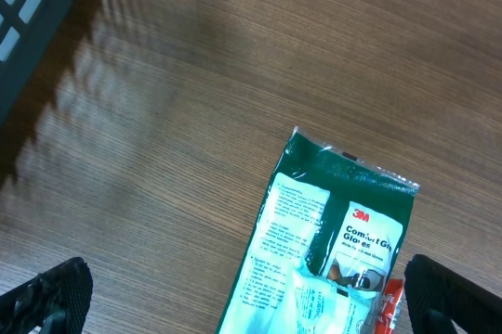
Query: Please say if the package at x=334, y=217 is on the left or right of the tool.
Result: right
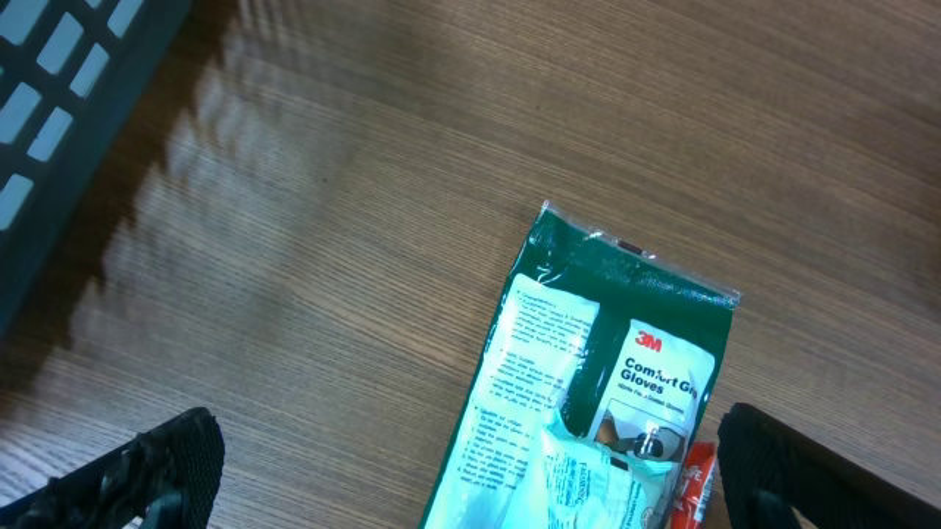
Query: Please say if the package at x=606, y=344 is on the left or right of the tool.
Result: right
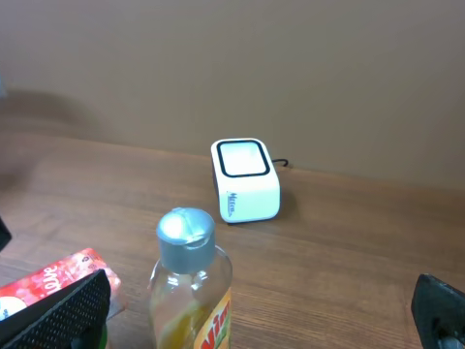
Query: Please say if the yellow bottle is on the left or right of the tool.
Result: left
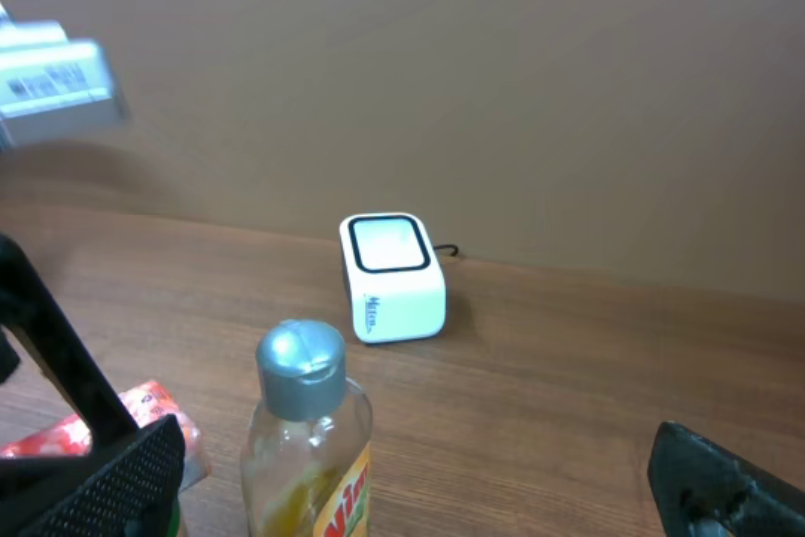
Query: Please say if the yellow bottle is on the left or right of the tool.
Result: left
